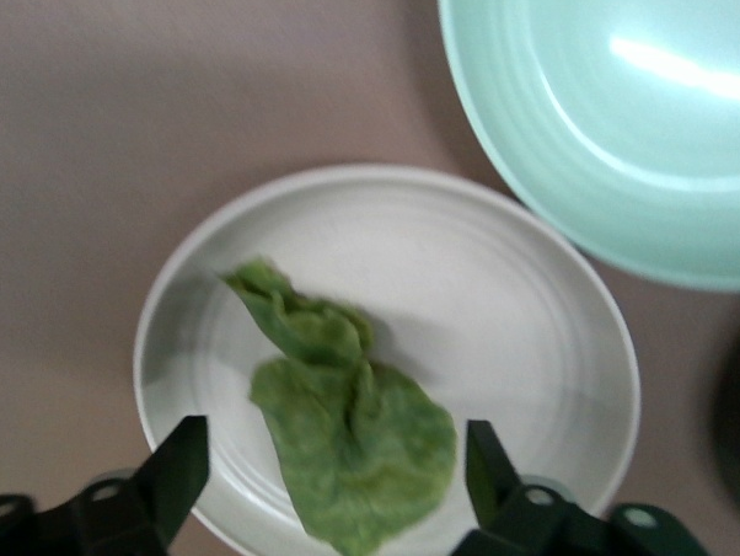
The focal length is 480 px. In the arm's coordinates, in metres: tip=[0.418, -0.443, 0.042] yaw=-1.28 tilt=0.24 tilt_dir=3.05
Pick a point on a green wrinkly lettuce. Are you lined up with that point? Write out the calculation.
Green wrinkly lettuce: pixel (365, 444)
Spot straight below the gripper: (344, 418)
Gap right in the image ≈ 0.008 m
Gap up in the image ≈ -0.011 m
Image right, in the arm's axes = (cos(yaw), sin(yaw)) = (cos(-1.28), sin(-1.28)) = (0.287, -0.958)
Image up, in the arm's axes = (-sin(yaw), cos(yaw)) = (0.958, 0.287)
Move = gap right · image right + gap up · image up = 0.008 · (0.287, -0.958) + (-0.011) · (0.958, 0.287) = (-0.008, -0.011) m
Target = tip + move = (0.418, -0.443) + (-0.008, -0.011) = (0.410, -0.454) m
Distance to move = √((-0.008)² + (-0.011)²) = 0.014 m
Lined up (within 0.02 m)? 0.014 < 0.02, so yes
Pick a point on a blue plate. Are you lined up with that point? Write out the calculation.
Blue plate: pixel (605, 81)
Spot straight below the gripper: (344, 418)
Gap right in the image ≈ 0.088 m
Gap up in the image ≈ 0.119 m
Image right, in the arm's axes = (cos(yaw), sin(yaw)) = (cos(-1.28), sin(-1.28)) = (0.287, -0.958)
Image up, in the arm's axes = (-sin(yaw), cos(yaw)) = (0.958, 0.287)
Move = gap right · image right + gap up · image up = 0.088 · (0.287, -0.958) + 0.119 · (0.958, 0.287) = (0.139, -0.050) m
Target = tip + move = (0.418, -0.443) + (0.139, -0.050) = (0.557, -0.493) m
Distance to move = √(0.139² + (-0.050)²) = 0.148 m
Lined up (within 0.02 m)? 0.148 ≥ 0.02, so no
